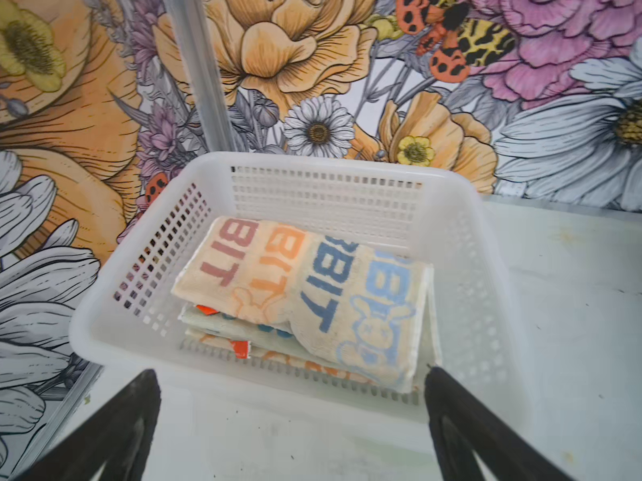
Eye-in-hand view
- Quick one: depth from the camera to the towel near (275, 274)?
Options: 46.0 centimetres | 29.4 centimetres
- 29.4 centimetres
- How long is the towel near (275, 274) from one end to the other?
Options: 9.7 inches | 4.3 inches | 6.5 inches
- 9.7 inches
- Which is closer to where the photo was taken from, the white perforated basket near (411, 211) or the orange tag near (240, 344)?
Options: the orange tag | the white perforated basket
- the orange tag
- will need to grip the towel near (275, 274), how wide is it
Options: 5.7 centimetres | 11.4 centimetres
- 11.4 centimetres
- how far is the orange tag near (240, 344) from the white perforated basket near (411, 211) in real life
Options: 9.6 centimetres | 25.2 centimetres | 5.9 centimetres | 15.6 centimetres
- 25.2 centimetres
